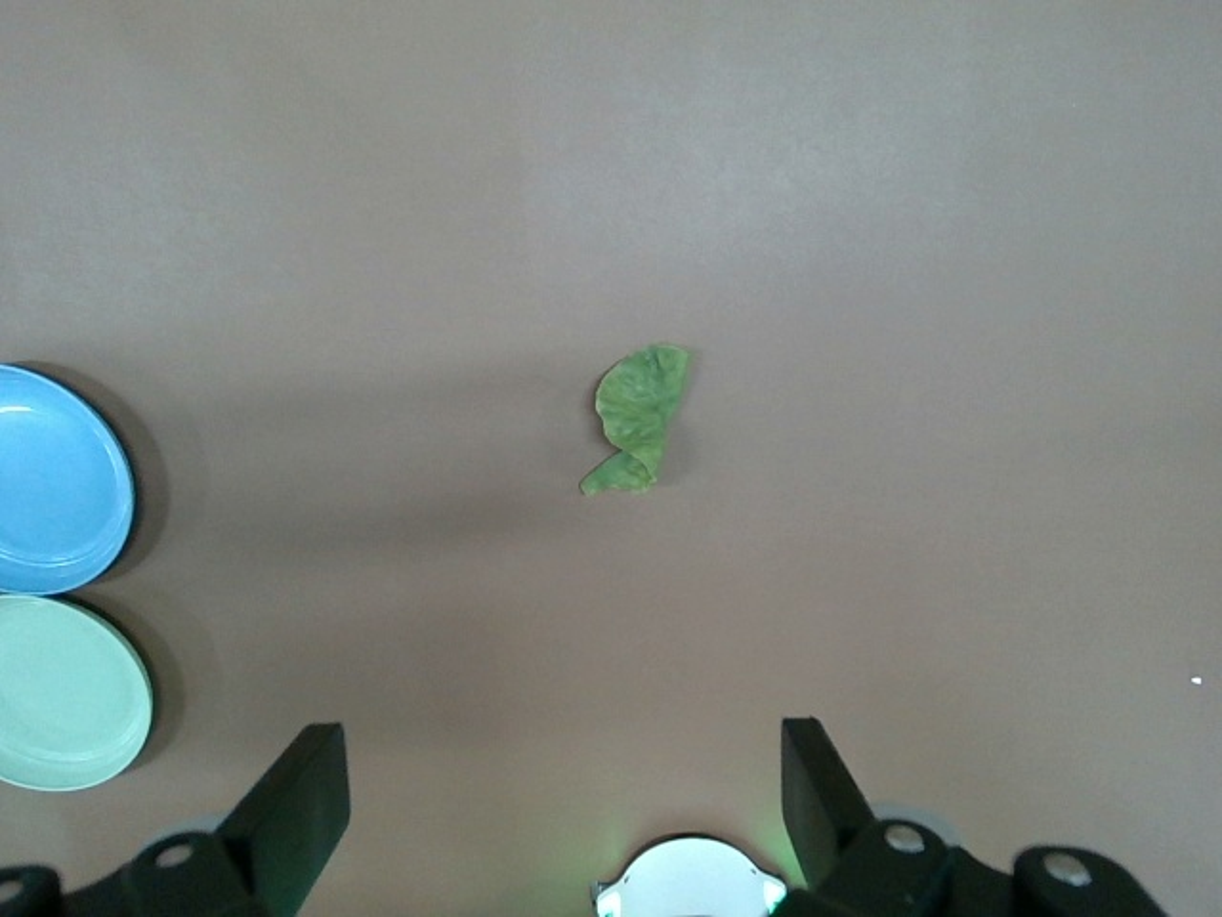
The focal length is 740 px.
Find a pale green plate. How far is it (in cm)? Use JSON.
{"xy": [73, 679], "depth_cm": 66.2}
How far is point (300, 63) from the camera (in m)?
0.54
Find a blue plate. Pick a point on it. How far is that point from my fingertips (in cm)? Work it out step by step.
Where the fingertips would meet: at (566, 730), depth ≈ 16.4 cm
Blue plate: at (65, 476), depth ≈ 61.6 cm
Forward = object depth − fingertip depth = 61.6 − 16.4 = 45.2 cm
Right of the fingertips ≈ -45.2 cm
Down from the fingertips ≈ -4.7 cm
Straight-line distance = √(forward² + right² + down²) = √(45.2² + (-45.2)² + (-4.7)²) = 64.1 cm
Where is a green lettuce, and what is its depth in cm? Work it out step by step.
Location: (638, 396)
Edges: (611, 487), (653, 344)
Apparent size = √((653 − 611)² + (487 − 344)²) = 149 px
Actual size ≈ 12.2 cm
Distance = focal length × actual size ÷ apparent size = 740 × 12.2 ÷ 149 = 60.6 cm
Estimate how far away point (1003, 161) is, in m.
0.56
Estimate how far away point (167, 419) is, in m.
0.61
